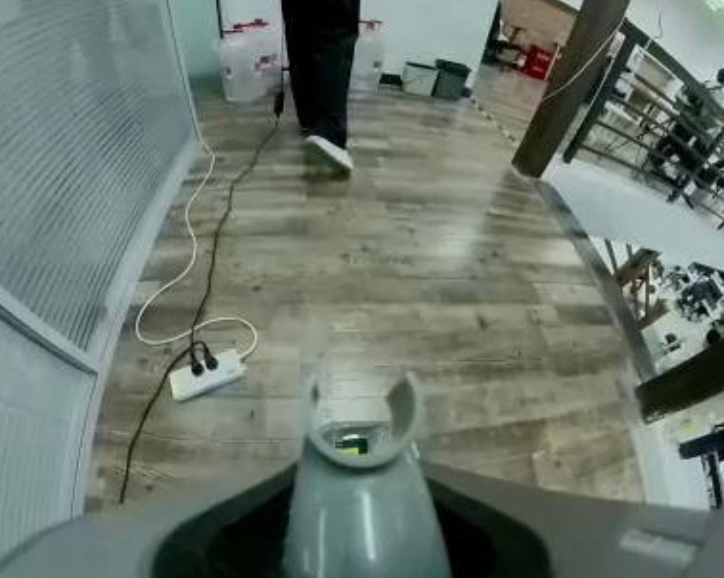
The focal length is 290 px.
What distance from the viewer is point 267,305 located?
2.970 feet

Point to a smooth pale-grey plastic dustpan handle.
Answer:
[364,494]

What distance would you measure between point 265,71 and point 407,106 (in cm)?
111.1

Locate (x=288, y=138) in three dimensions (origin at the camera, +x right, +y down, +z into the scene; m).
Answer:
(-0.411, -0.879, 1.566)

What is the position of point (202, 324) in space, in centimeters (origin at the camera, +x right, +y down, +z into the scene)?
(-50.6, 10.6, 83.2)

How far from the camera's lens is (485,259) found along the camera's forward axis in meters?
1.167

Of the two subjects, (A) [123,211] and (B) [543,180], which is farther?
(B) [543,180]

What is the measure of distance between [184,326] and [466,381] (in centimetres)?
90.3

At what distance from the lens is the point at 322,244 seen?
1.094 m

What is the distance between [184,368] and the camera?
2.337 feet

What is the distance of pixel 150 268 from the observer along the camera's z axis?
0.931m

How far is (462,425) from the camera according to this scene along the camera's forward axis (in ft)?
2.481

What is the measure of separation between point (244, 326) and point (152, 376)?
0.324 meters

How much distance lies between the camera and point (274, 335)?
0.846 meters

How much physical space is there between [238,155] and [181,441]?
139.3cm

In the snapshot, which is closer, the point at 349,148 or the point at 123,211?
the point at 123,211

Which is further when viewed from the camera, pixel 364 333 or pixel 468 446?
pixel 364 333

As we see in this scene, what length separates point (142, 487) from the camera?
0.526 metres
